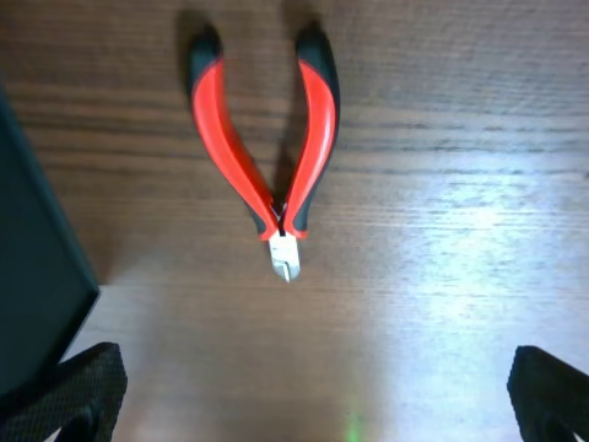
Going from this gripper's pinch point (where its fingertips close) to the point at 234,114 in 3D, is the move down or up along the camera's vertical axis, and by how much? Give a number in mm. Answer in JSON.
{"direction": "up", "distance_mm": 74}

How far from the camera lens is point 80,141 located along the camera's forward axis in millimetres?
163

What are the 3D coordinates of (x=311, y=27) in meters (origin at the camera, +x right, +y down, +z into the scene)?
(0.006, -0.064, 0.130)

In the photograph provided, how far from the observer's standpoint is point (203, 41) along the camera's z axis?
0.13m

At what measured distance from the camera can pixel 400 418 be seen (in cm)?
28.4

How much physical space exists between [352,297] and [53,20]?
17.0 cm

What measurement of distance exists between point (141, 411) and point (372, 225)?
23.5 centimetres

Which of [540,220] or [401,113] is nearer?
[401,113]

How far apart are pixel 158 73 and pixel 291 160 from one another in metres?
0.06

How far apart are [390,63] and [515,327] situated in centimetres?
16.6

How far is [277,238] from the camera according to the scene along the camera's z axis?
0.17m

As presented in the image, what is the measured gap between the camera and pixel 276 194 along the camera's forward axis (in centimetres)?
17.1

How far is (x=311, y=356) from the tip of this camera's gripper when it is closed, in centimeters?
15.6

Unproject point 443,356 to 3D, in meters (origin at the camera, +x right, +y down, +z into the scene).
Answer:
(0.090, 0.082, 0.236)

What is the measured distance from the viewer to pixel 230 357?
0.815 ft

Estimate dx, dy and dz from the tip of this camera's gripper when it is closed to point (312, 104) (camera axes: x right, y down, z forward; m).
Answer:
(0.001, -0.073, 0.039)

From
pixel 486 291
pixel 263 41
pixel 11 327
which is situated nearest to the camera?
pixel 263 41

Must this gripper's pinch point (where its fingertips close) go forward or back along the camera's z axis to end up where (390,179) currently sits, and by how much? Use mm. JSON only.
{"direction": "forward", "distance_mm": 69}

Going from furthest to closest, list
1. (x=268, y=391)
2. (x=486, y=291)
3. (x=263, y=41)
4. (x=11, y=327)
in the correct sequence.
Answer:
(x=268, y=391)
(x=486, y=291)
(x=11, y=327)
(x=263, y=41)

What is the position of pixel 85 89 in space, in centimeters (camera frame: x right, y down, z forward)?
(-7.6, -4.8, 14.9)

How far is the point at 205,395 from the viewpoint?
10.95 inches

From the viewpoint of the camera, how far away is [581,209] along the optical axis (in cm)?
16.5

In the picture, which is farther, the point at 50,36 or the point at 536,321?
the point at 536,321

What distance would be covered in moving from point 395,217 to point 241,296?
9.2cm

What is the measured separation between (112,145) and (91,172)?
1.8 cm

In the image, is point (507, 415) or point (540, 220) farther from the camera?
point (507, 415)

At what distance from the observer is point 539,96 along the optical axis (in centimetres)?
13.8
